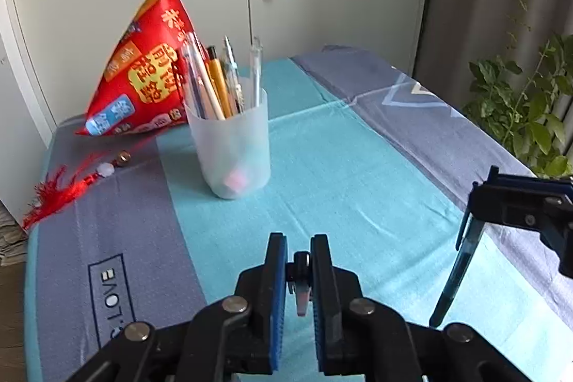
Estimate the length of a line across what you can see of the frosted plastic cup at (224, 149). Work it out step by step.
Physical size ≈ 6.5 cm
Opposite edges: (198, 155), (268, 140)
Size in the image = sqrt((268 - 198)^2 + (155 - 140)^2) = 72 px
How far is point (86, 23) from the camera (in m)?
0.495
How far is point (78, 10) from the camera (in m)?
0.467
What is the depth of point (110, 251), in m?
0.246
